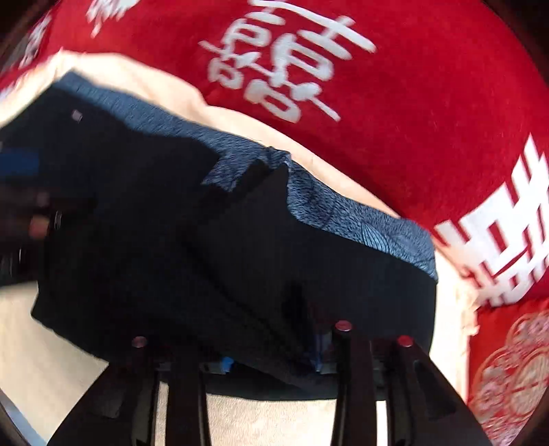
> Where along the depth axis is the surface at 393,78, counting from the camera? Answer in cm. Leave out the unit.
13.7
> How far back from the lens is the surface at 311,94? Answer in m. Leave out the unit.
0.186
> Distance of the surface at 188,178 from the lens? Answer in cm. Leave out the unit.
15.2
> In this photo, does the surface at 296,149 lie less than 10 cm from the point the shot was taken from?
Nope
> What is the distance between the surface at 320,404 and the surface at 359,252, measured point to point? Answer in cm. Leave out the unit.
13.8
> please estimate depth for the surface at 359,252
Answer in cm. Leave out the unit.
16.8
